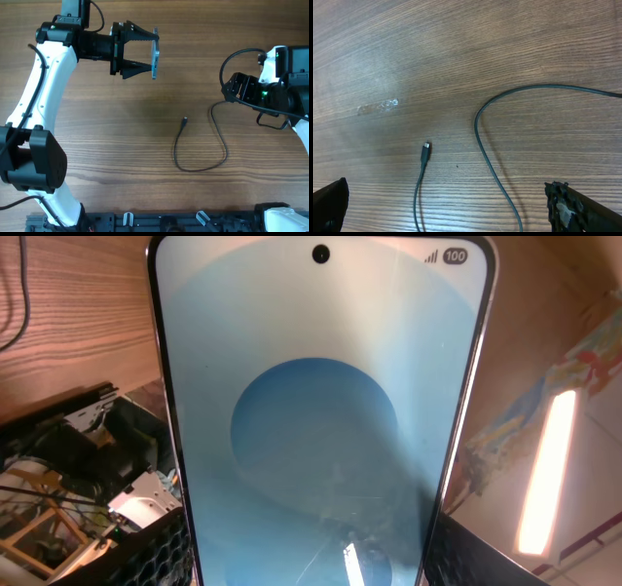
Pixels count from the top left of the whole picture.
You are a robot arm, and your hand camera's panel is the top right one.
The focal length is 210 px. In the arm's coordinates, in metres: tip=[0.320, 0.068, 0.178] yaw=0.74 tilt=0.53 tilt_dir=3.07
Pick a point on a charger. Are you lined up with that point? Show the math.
Charger: pixel (417, 187)
Going straight down, the gripper lands at: (504, 135)
Gap right in the image ~ -0.133 m
Gap up in the image ~ -0.089 m
Image right, in the arm's axes = (cos(yaw), sin(yaw)) = (cos(0.74), sin(0.74)) = (0.738, 0.674)
Image up, in the arm's axes = (-sin(yaw), cos(yaw)) = (-0.674, 0.738)
Move = gap right * image right + gap up * image up = -0.133 * (0.738, 0.674) + (-0.089) * (-0.674, 0.738) = (-0.038, -0.155) m
Goal = tip + move = (0.320, 0.068) + (-0.038, -0.155) = (0.282, -0.087) m
Distance to move = sqrt((-0.038)**2 + (-0.155)**2) = 0.160 m
Lined up (within 0.02 m)? 0.160 >= 0.02, so no
